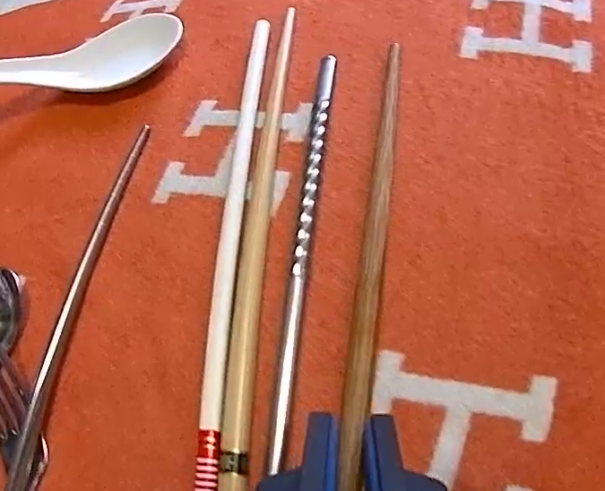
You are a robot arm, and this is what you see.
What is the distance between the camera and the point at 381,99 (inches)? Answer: 6.9 in
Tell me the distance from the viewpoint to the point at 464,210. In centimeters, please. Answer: 14.9 cm
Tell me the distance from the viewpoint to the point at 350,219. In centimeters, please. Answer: 15.6 cm
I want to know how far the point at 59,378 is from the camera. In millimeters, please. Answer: 159 mm
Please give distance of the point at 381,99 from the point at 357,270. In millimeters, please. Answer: 62 mm
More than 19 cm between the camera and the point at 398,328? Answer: no
